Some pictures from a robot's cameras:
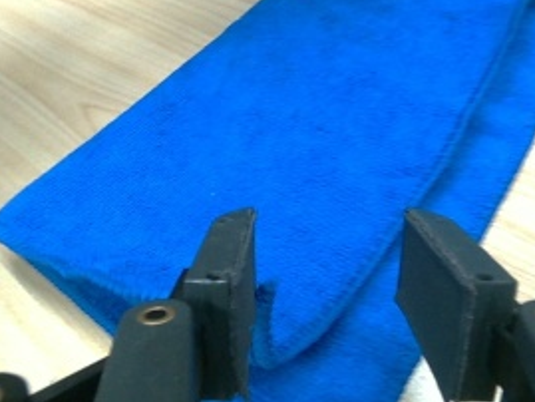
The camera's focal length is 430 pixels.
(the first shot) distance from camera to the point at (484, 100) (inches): 7.3
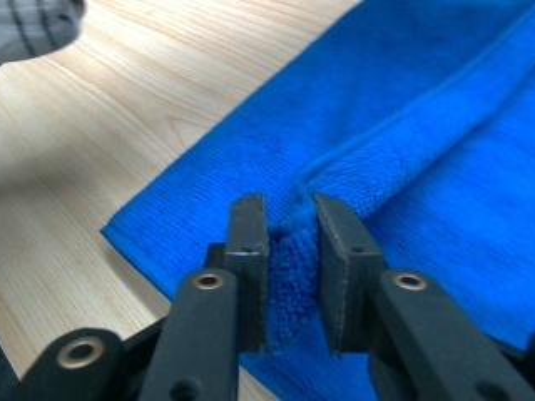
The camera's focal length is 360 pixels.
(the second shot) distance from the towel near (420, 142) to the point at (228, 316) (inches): 5.0
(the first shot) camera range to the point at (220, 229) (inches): 3.5
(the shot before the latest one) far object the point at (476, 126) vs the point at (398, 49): point at (398, 49)
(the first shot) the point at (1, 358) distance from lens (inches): 6.3
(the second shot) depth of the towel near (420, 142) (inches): 6.1
